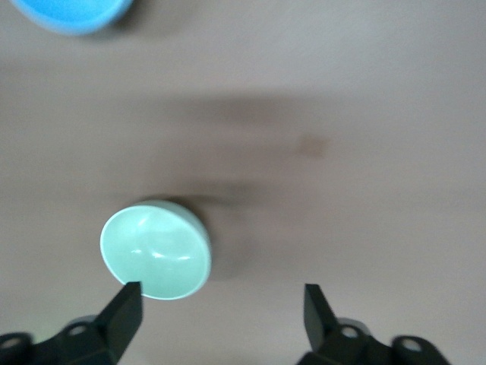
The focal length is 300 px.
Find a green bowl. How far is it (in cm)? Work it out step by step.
Location: (154, 242)
Endpoints: (101, 249), (209, 249)
Span in pixels = 209 - 101 = 108 px
Actual span ~ 13.1 cm
Depth = focal length * actual span / span in pixels = 300 * 13.1 / 108 = 36.4 cm
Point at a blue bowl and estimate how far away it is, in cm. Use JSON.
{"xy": [64, 17], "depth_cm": 28.4}
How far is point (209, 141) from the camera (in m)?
0.342
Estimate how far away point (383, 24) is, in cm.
27.6
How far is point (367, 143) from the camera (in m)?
0.320
